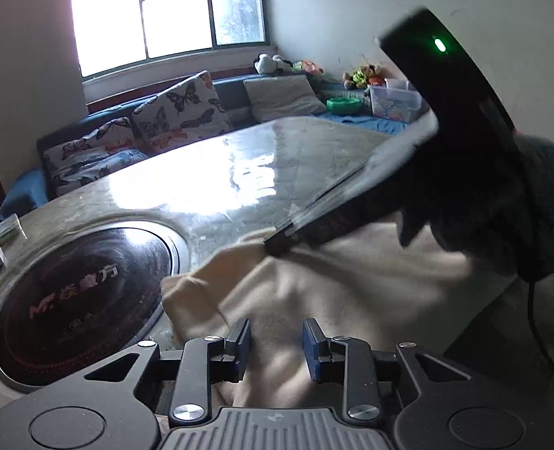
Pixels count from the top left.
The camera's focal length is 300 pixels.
Operator: Could you estimate how far the round black inset hob at <81, 297> is from the camera?
Robot: about 9.2 inches
Operator: Let me know how far beyond the spot at <324, 302> the spot at <338, 125> sits along the viewing direction.
Robot: about 19.4 inches
Operator: The spot at <154, 357> is it farther from camera than the cream cloth at <336, 292>? (Y/N)
Robot: N
Operator: What depth would a depth sensor at the camera report for the spot at <458, 120>?
Robot: about 4.3 inches
Operator: What's the camera depth reading for the spot at <47, 126>?
Robot: about 58.8 inches
Operator: is the spot at <351, 99> nearer to camera compared to the spot at <182, 134>
(Y/N)
Robot: N
